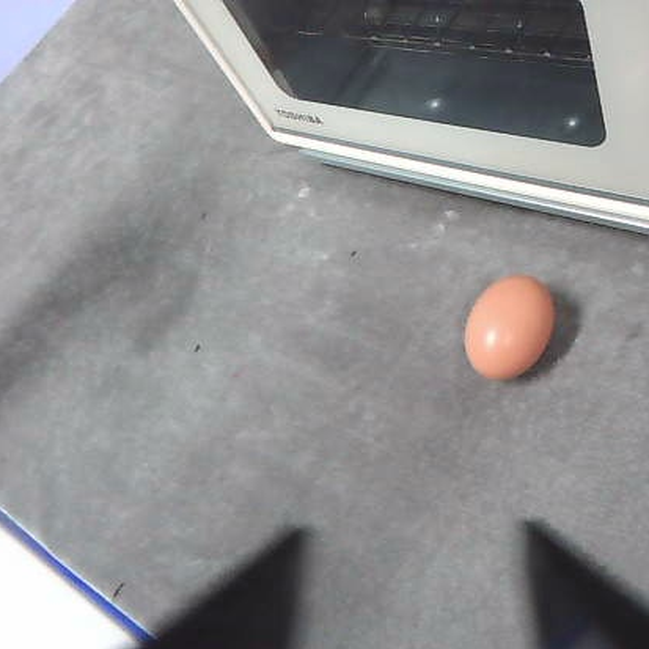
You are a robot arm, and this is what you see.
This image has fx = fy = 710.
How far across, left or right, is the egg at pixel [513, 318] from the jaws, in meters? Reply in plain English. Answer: The horizontal offset in the image from the tool tip to the egg at pixel [513, 318] is 0.050m to the right.
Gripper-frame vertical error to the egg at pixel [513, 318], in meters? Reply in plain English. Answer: The up/down move of the end effector in its own frame that lines it up with the egg at pixel [513, 318] is 0.029m down.
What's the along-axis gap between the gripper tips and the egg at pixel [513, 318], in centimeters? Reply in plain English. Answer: Ignoring sideways offset, the egg at pixel [513, 318] is ahead of the fingertips along the tool axis by 23.4cm.
